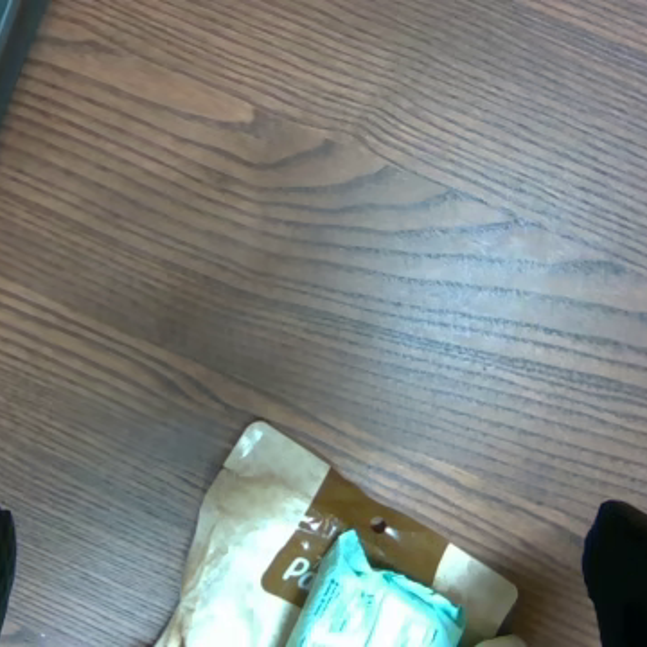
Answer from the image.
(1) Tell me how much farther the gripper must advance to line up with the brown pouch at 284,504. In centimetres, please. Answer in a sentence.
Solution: Ignoring sideways offset, the brown pouch at 284,504 is ahead of the fingertips along the tool axis by 13 centimetres.
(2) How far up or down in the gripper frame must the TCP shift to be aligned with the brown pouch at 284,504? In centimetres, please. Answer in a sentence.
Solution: The TCP, moving up or down in the tool frame to center on the brown pouch at 284,504, needs to go 12 centimetres down.
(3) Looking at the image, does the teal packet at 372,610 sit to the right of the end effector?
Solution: Yes
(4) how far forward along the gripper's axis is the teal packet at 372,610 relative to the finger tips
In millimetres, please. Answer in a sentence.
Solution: Along the tool axis, the teal packet at 372,610 sits beyond the tool tip by 99 millimetres.
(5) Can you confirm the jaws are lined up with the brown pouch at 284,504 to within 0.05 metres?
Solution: No
